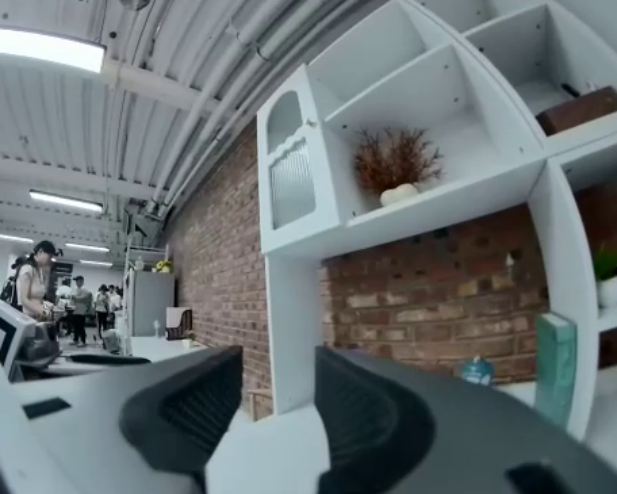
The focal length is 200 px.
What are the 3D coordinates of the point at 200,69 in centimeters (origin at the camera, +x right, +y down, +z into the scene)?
(-83.7, -149.4, 122.2)

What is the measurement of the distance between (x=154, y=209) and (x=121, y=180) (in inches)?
27.87

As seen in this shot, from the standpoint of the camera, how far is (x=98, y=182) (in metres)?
1.964

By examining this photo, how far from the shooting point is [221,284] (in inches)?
57.50

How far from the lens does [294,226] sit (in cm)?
54.3

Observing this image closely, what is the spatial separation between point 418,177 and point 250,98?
1.368 m

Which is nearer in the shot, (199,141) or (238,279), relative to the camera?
(238,279)

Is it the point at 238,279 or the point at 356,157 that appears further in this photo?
the point at 238,279

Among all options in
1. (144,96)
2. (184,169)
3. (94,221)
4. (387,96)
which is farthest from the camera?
(94,221)

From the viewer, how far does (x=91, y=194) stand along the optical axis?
2.175 m

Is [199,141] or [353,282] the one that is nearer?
[353,282]

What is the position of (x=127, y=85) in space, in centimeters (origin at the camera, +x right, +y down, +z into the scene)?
(-135.8, -128.8, 95.9)

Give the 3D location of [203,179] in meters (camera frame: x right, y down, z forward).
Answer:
(-1.200, -0.796, 2.102)

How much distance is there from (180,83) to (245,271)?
173.2 centimetres

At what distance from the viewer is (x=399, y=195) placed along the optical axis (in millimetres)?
483

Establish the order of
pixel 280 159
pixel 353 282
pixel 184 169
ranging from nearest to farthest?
pixel 280 159 → pixel 353 282 → pixel 184 169

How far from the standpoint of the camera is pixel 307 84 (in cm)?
57.4

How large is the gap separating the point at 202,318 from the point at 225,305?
49.9 centimetres

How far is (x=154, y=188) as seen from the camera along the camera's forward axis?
2624mm

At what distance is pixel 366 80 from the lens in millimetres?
683

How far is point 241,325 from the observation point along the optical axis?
1217 mm

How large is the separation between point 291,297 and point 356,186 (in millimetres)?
398

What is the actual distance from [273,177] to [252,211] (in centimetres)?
68.4
